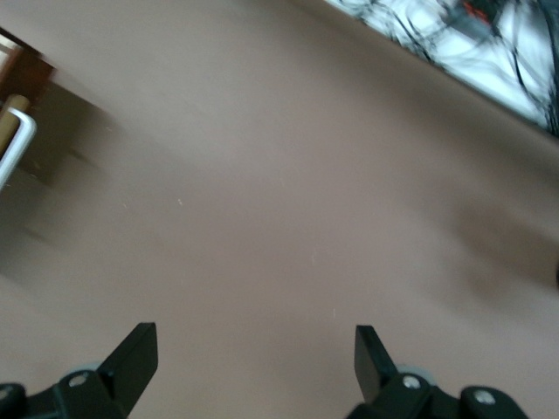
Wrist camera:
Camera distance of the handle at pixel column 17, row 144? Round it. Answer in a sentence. I'd say 19 in.
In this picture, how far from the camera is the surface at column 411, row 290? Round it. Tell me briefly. About 25 in from the camera.
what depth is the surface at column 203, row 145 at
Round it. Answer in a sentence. That's 25 in.
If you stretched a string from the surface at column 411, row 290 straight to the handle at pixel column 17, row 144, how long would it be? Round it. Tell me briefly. Estimated: 27 in.
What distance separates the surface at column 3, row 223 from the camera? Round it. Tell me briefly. 25 in, roughly.
